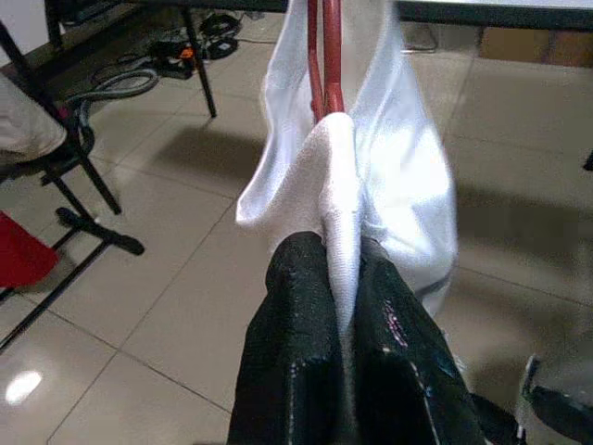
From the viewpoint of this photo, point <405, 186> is 12.6 centimeters away.
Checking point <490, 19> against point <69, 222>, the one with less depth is point <490, 19>.
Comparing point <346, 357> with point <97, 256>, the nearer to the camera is point <346, 357>.
